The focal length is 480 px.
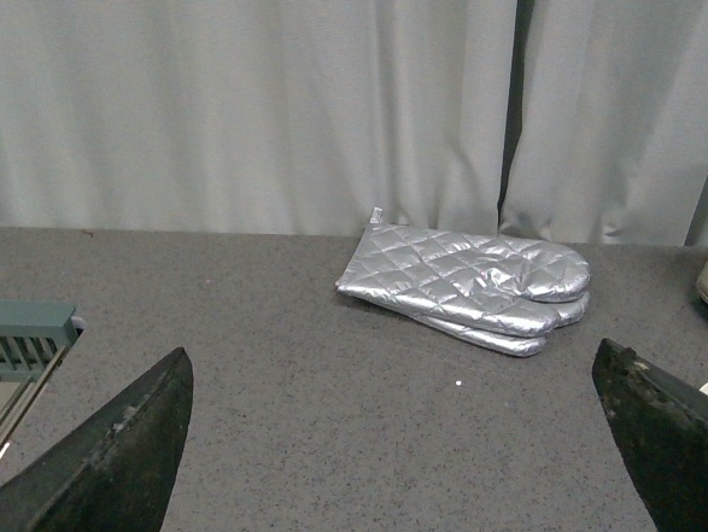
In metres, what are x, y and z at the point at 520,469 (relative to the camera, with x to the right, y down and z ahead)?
(0.130, 0.160, 0.377)

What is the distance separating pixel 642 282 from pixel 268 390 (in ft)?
1.555

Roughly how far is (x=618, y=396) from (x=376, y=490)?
302 millimetres

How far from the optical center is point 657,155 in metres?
0.601

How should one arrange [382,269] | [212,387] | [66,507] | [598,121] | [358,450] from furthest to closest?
[598,121] > [382,269] > [212,387] > [358,450] > [66,507]

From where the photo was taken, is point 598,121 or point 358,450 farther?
point 598,121

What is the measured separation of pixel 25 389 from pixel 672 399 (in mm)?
565

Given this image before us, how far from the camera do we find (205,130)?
0.584 metres

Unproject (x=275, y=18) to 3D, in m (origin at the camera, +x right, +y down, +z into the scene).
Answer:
(-0.085, -0.267, 0.518)

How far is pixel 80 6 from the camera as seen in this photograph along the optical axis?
1.678 ft

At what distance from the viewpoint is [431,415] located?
16.43 inches

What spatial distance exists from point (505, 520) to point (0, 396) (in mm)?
483

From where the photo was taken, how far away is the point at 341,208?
2.091 feet

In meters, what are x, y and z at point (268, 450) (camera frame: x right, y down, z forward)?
(-0.068, 0.147, 0.379)

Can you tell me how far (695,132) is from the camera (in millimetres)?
586

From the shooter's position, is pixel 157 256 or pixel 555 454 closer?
pixel 555 454

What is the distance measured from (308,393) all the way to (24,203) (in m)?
0.500

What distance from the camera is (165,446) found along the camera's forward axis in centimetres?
8.4

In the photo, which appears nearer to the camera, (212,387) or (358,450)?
(358,450)

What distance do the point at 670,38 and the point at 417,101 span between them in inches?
11.05

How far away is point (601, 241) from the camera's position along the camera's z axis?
0.681 m

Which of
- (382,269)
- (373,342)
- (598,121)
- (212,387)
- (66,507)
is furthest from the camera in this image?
(598,121)

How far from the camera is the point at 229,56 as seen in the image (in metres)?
0.538
